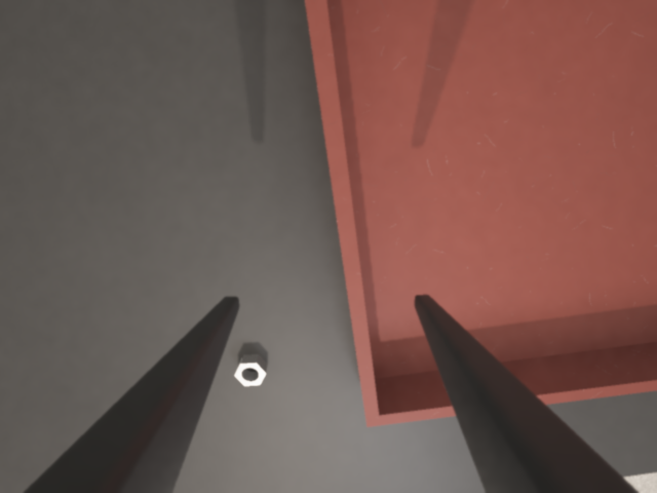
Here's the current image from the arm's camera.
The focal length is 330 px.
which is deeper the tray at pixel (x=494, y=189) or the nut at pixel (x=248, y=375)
The nut

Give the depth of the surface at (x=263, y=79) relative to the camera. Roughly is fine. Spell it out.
Fifteen centimetres

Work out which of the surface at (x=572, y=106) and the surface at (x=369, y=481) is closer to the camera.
The surface at (x=572, y=106)

